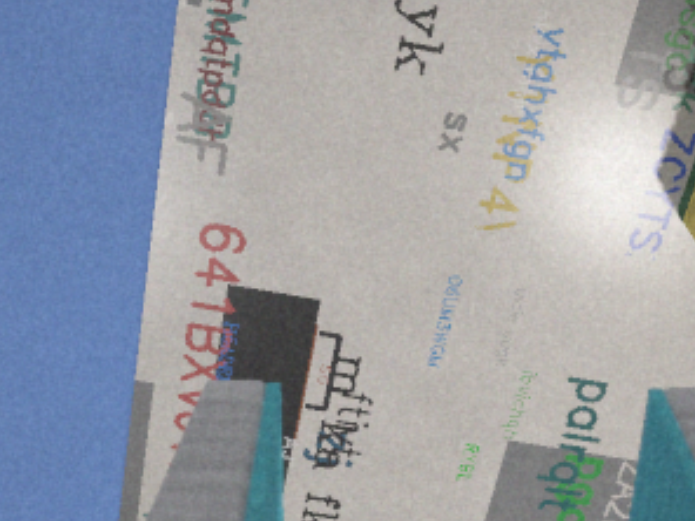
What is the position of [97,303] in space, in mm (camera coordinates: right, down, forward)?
(-77, 13, 332)

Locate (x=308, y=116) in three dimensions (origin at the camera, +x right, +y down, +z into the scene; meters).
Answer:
(-0.011, -0.041, 0.305)

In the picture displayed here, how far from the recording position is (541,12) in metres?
0.292

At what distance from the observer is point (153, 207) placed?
0.319m

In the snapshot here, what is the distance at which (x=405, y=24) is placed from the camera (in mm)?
294

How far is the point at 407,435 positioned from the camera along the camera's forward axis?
349 mm

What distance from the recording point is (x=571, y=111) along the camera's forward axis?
0.304 meters

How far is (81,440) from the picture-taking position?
13.90 inches

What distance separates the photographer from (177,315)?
332 mm

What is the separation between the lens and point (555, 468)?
13.94 inches

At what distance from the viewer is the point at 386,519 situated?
1.194 feet
